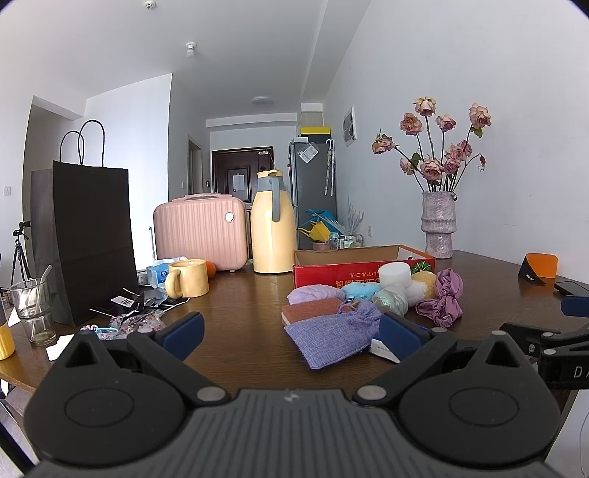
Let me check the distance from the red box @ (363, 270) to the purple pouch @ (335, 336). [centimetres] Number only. 27.3
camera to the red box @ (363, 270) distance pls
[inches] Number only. 22.7
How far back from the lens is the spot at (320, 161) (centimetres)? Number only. 338.7
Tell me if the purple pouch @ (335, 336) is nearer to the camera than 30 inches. Yep
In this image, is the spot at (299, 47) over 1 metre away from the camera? Yep
